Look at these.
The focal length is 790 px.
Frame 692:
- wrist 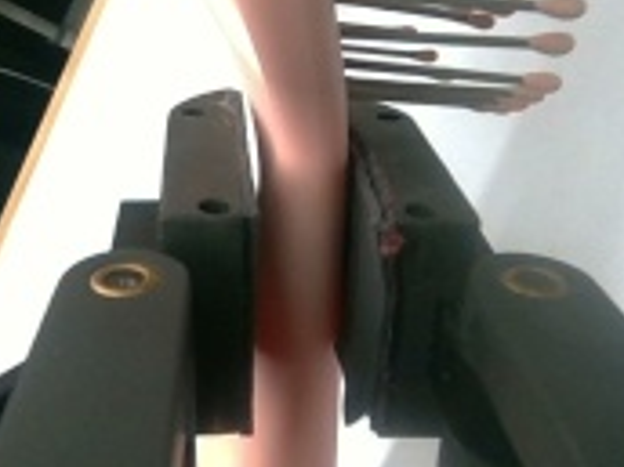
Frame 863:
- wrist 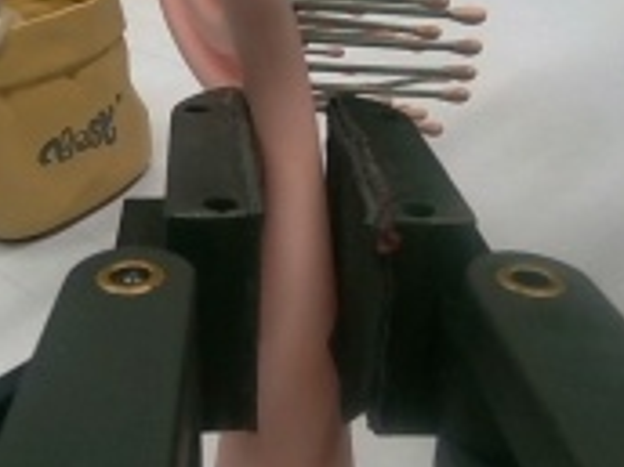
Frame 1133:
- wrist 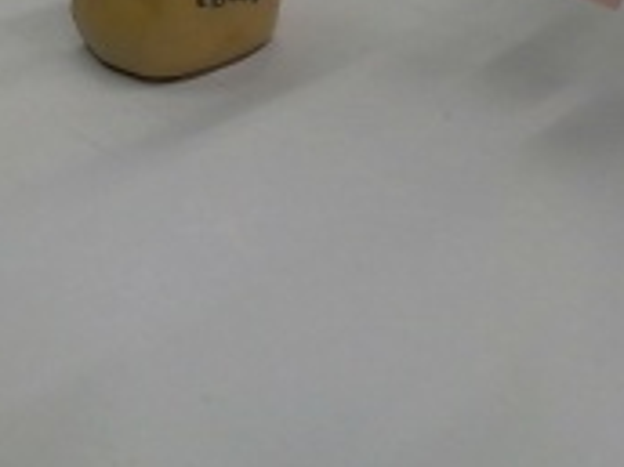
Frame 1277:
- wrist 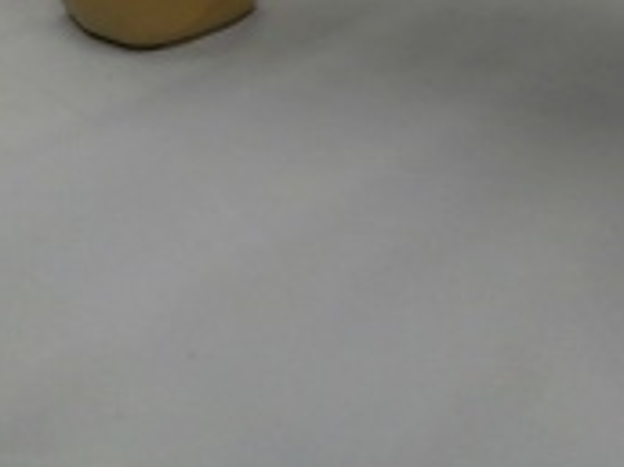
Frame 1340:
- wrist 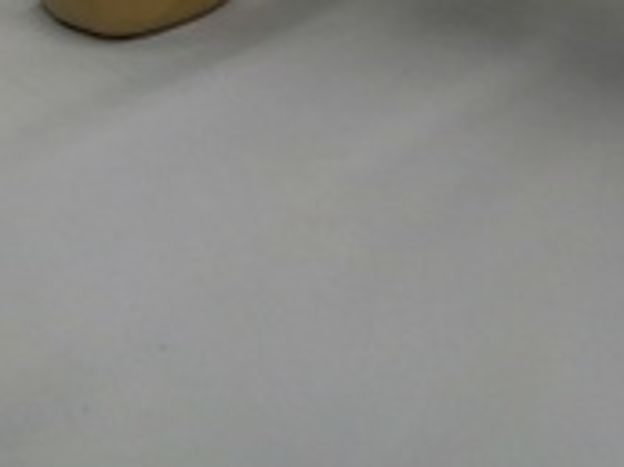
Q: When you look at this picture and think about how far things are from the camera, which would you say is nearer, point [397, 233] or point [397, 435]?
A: point [397, 435]
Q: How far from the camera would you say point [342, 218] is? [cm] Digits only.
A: 22.3
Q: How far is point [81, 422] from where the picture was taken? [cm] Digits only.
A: 16.2
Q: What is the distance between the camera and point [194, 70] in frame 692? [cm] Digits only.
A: 29.5
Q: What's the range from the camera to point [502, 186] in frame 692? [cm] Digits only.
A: 16.0
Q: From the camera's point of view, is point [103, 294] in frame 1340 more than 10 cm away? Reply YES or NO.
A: YES.
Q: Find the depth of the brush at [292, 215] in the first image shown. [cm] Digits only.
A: 9.8
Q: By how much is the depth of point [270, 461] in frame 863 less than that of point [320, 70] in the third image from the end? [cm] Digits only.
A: 22.4
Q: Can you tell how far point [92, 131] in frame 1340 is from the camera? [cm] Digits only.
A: 24.4
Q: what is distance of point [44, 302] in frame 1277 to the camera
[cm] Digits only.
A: 19.1
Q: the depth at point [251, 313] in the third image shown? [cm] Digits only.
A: 20.5
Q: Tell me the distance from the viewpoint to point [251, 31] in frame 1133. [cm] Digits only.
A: 31.0
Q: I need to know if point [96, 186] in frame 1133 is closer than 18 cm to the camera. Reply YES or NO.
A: NO.
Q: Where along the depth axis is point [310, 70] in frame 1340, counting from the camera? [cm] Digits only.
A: 28.7
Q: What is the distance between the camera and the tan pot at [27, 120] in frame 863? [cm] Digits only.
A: 25.5
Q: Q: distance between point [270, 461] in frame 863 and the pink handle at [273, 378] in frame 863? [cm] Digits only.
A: 1.0
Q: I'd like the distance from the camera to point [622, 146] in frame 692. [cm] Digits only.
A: 14.2
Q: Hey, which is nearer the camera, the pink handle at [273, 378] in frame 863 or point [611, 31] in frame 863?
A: pink handle at [273, 378] in frame 863
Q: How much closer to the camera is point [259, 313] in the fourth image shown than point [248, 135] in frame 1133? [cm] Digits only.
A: 7.7
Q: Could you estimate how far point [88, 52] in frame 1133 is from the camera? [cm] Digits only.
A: 31.5
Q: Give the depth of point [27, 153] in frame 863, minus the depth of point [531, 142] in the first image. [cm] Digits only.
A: 10.1
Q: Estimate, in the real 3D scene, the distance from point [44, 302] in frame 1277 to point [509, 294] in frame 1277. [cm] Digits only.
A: 11.9
